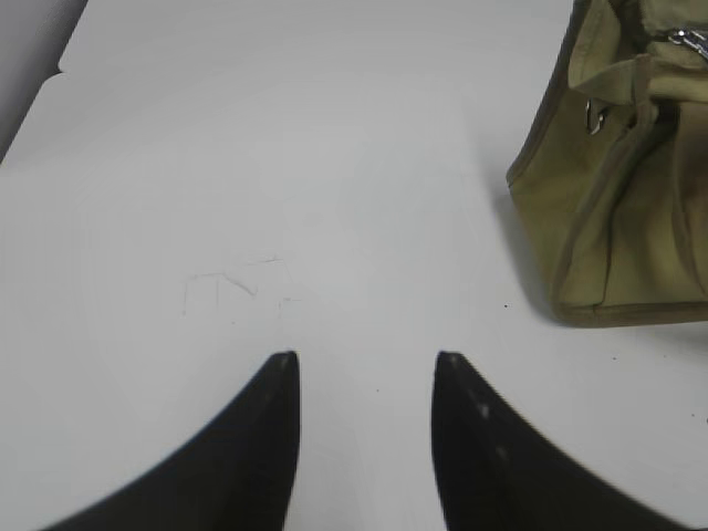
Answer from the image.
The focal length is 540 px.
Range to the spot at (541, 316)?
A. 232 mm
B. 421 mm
B
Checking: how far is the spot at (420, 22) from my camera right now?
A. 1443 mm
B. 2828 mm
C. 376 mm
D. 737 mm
D
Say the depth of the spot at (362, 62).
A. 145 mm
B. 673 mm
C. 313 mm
B
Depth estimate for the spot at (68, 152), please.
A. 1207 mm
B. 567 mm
B
